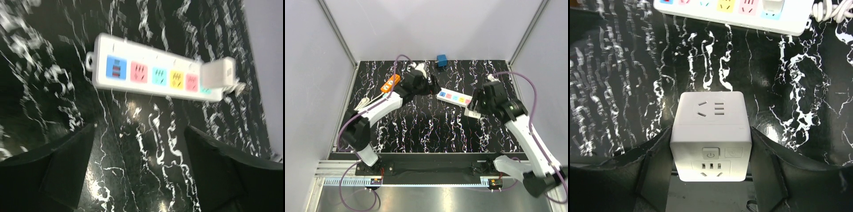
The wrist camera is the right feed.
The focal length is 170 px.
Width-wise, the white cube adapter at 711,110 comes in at 57 mm.
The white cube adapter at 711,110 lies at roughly 142 mm from the camera.
